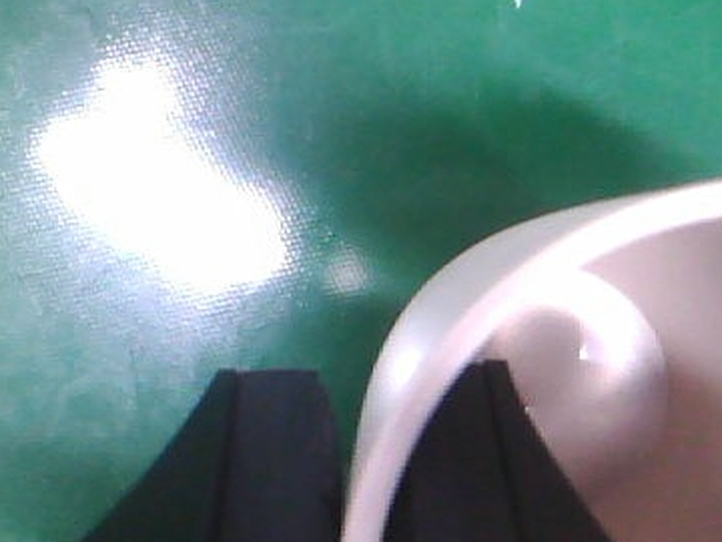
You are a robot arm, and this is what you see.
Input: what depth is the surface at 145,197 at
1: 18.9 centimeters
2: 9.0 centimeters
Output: 1
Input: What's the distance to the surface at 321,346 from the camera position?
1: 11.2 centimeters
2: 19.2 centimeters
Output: 2
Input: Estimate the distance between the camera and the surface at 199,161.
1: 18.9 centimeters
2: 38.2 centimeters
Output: 1
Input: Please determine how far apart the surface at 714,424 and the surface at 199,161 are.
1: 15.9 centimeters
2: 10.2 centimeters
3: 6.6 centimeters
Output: 2
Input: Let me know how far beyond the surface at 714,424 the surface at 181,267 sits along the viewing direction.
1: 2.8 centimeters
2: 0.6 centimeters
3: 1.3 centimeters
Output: 1
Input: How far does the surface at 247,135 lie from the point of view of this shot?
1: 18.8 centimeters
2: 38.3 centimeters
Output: 1
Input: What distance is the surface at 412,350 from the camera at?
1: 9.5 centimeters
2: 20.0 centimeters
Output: 1
